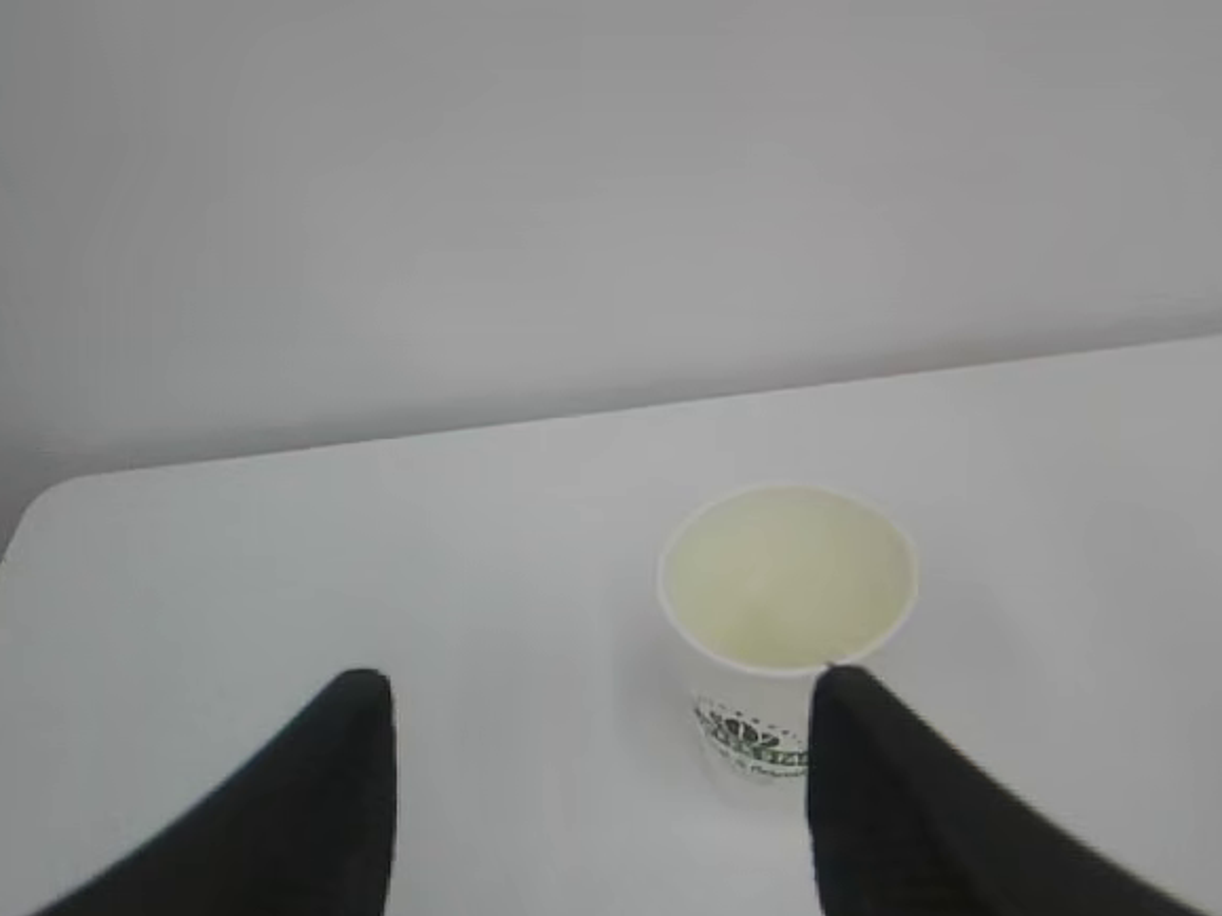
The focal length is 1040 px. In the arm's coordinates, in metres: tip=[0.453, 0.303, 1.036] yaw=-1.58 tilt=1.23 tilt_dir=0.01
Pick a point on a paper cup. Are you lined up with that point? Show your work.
Paper cup: at (781, 602)
Spot straight below the gripper: below the picture
Gap right in the picture ≈ 0.065 m
Gap up in the picture ≈ 0.224 m
Picture right, in the arm's axes = (cos(yaw), sin(yaw)) = (cos(-1.58), sin(-1.58)) = (-0.009, -1.000)
Picture up, in the arm's axes = (-sin(yaw), cos(yaw)) = (1.000, -0.009)
Move = gap right × picture right + gap up × picture up = 0.065 × (-0.009, -1.000) + 0.224 × (1.000, -0.009) = (0.223, -0.067) m
New position = tip + move = (0.453, 0.303) + (0.223, -0.067) = (0.676, 0.236) m
Distance to move = √(0.223² + (-0.067)²) = 0.233 m
Lined up (within 0.02 m)? 0.233 ≥ 0.02, so no
